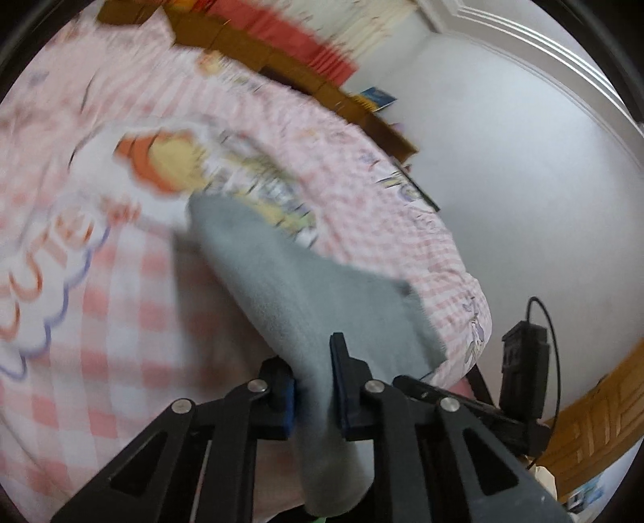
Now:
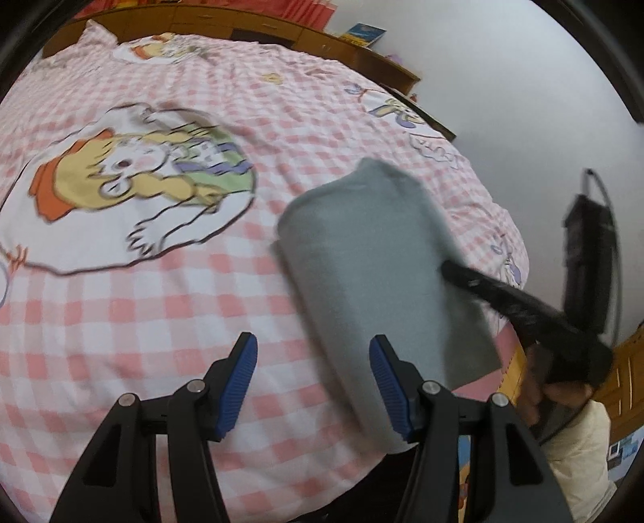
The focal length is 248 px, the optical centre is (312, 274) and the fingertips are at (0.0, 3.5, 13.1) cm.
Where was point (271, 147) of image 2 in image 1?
[319, 199]
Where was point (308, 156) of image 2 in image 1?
[342, 214]
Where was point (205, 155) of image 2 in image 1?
[278, 191]
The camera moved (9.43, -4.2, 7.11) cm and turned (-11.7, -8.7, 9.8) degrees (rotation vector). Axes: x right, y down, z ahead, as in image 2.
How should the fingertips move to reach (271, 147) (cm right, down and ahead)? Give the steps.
Match in image 1: (319, 199)
Lens distortion: too large to triangulate
Estimated depth ≈ 28.6 cm
Right of the camera ≈ -5.2 cm
Down from the camera ≈ -16.4 cm
Offset = (right, down, depth) - fingertips = (-5.2, -16.4, 28.6) - (0.0, 3.5, 13.1) = (-5.2, -19.9, 15.5) cm
Between the fingers? no
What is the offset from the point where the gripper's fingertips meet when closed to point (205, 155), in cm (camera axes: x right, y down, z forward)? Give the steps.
Match in image 1: (278, 191)
Lens distortion: too large to triangulate
Estimated depth ≈ 23.3 cm
Right of the camera ≈ -11.9 cm
Down from the camera ≈ -13.3 cm
Offset = (right, down, depth) - fingertips = (-11.9, -13.3, 23.3) - (0.0, 3.5, 13.1) = (-11.9, -16.8, 10.2) cm
Between the fingers? no
